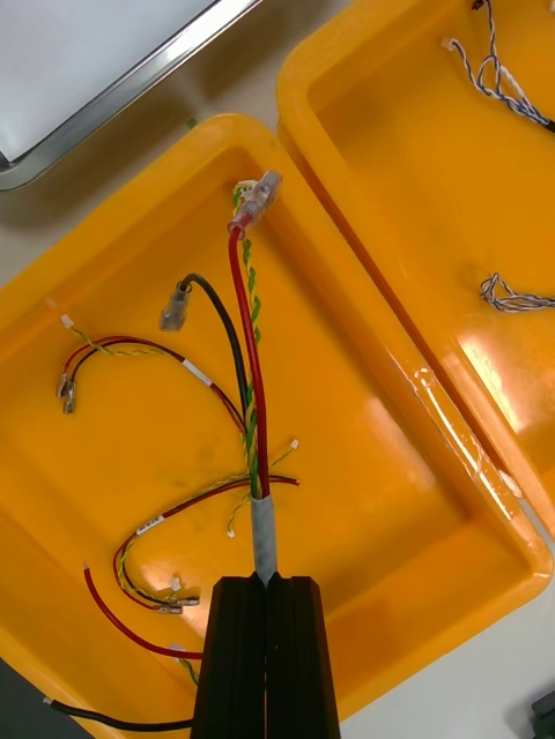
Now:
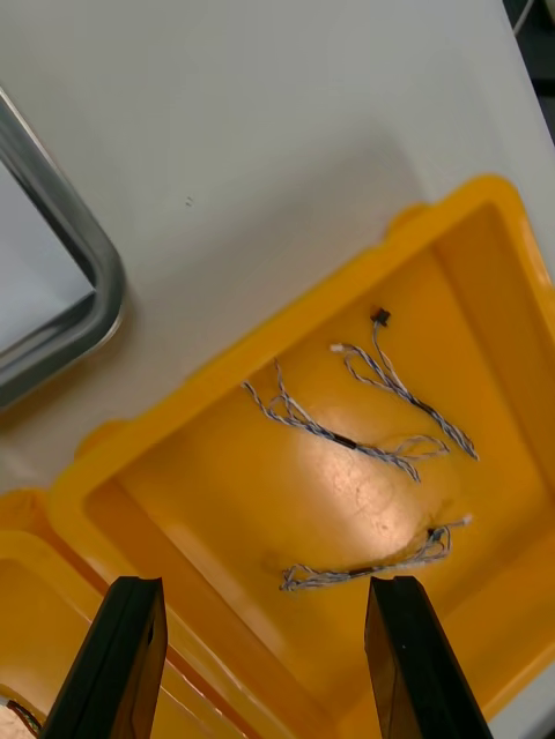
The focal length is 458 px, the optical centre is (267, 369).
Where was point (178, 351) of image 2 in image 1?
hidden
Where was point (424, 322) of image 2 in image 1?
out of view
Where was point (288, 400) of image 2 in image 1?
[500, 67]
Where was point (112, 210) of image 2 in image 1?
out of view
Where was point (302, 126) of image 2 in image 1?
out of view
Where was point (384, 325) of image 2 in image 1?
out of view
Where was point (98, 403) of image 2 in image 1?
hidden
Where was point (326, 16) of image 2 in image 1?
out of view
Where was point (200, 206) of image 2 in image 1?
out of view
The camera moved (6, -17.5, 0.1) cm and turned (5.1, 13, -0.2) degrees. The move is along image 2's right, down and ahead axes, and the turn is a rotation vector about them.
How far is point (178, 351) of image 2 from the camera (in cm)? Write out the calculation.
Same point in image 1: hidden, so can't triangulate
Depth ≈ 28.5 cm
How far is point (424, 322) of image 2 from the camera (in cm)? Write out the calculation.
Same point in image 1: out of view, so can't triangulate
Depth ≈ 33.0 cm
